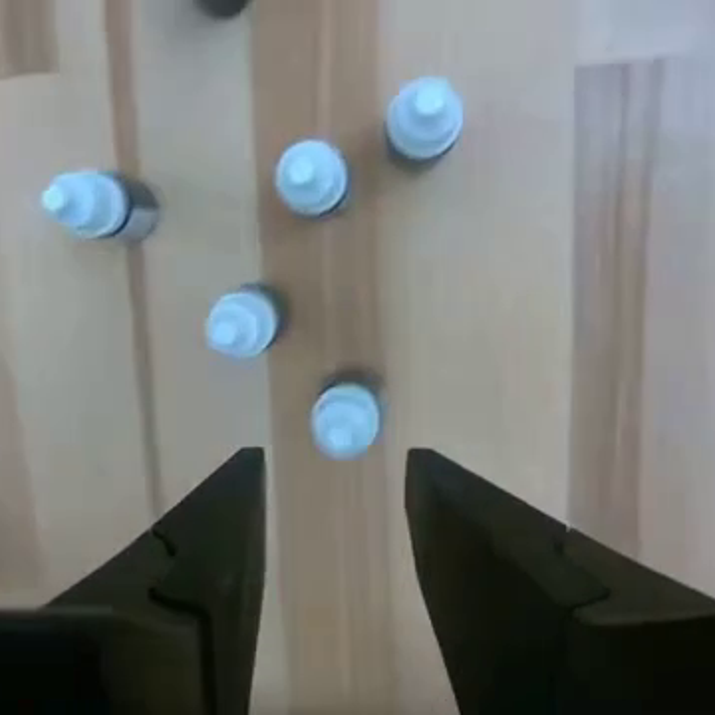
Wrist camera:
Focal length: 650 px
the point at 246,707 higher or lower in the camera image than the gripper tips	lower
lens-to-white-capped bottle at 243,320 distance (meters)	0.16
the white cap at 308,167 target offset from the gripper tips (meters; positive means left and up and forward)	[0.00, 0.05, 0.06]
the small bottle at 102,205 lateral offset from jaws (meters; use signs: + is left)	0.06
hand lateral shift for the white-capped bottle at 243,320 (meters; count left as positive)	0.02
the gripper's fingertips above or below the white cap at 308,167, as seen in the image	below
